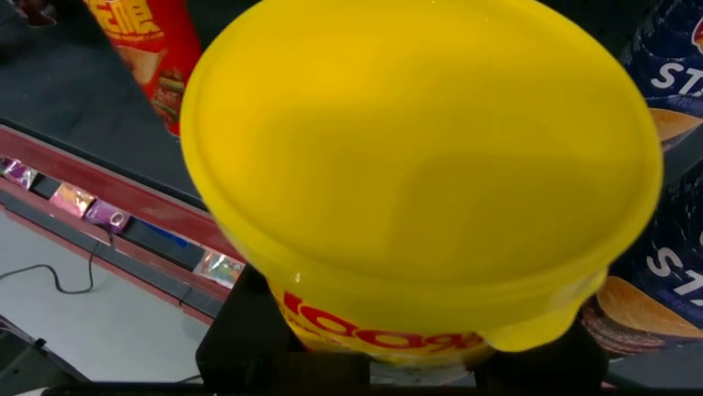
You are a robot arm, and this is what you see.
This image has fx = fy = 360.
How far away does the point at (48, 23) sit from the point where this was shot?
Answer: 51.9 centimeters
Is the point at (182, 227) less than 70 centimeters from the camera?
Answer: yes
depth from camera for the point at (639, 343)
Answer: 19.6 centimeters
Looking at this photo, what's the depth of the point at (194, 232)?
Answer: 35.2 centimeters
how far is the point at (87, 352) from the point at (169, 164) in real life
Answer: 119.0 centimeters
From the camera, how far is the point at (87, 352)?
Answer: 118.8 centimeters
